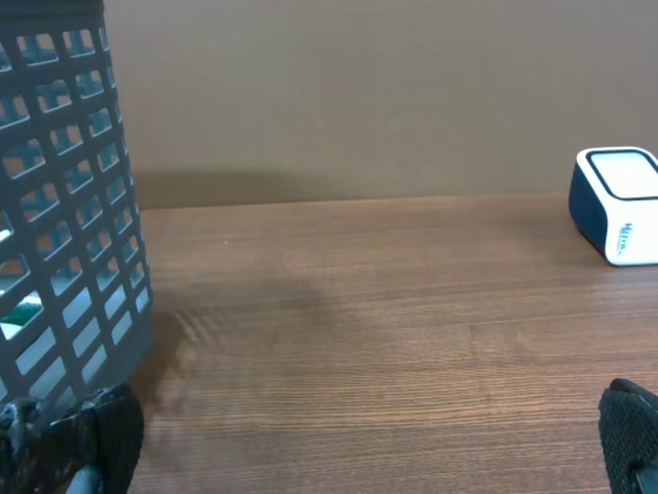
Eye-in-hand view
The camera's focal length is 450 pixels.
Between point (25, 450) and point (549, 360), which is nearer the lens?
(A) point (549, 360)
(B) point (25, 450)
(B)
Between point (125, 288) and point (80, 343), which is nearer the lens?
(A) point (125, 288)
(B) point (80, 343)
(B)
What's the camera's distance to point (92, 199)?
(A) 2.6in
(B) 5.7in
(C) 12.4in
(C)
